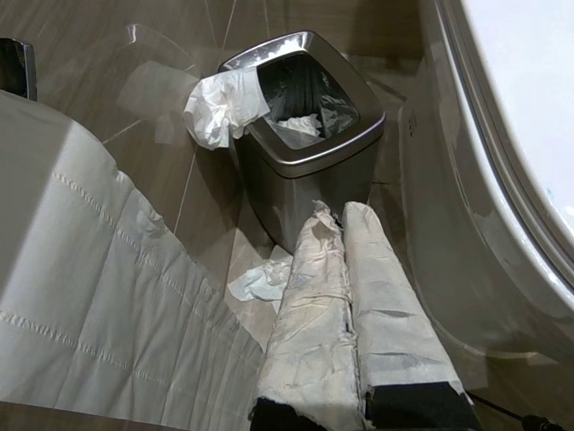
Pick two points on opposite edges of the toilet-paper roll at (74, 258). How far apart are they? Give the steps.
True span ≈ 10.4 cm
Opposite edges: (50, 407), (94, 136)
Apparent span = √((94 - 50)² + (407 - 136)²) = 275 px
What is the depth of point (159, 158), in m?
0.456
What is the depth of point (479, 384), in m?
0.687
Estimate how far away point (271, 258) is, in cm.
79.9
